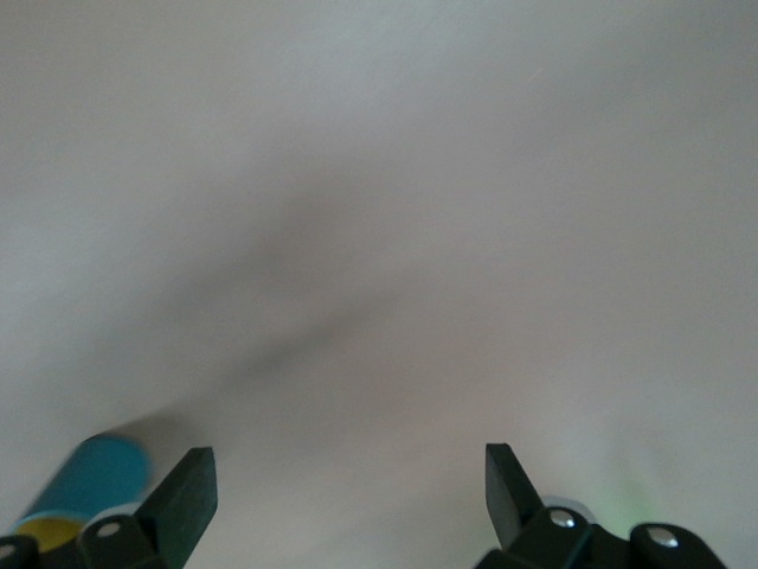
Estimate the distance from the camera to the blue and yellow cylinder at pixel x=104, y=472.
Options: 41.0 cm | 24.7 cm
41.0 cm
